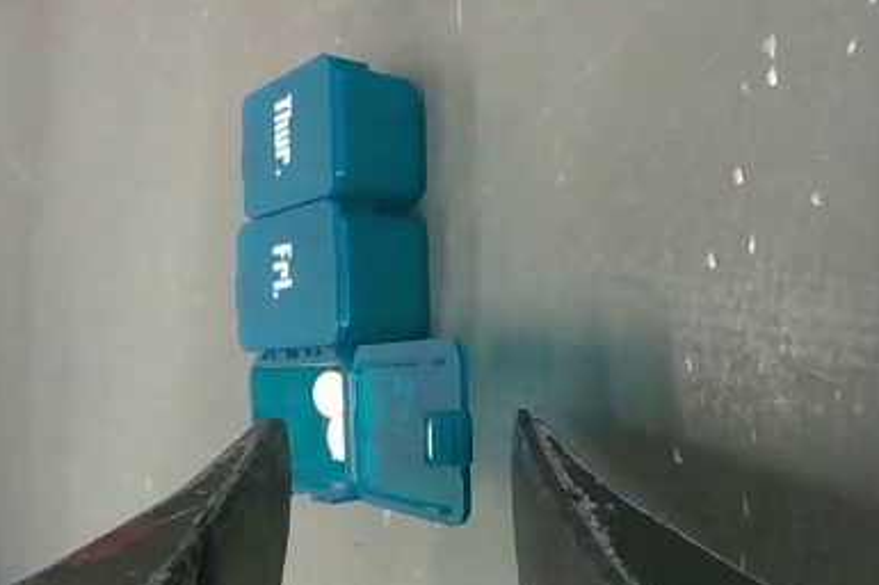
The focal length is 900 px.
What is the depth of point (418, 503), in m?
0.148
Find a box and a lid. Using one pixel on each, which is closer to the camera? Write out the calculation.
Box: at (332, 131), depth ≈ 17.2 cm
Lid: at (409, 387), depth ≈ 15.0 cm
Depths: 15.0 < 17.2
Closer to the camera: lid
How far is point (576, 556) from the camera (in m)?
0.091
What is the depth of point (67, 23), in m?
0.391
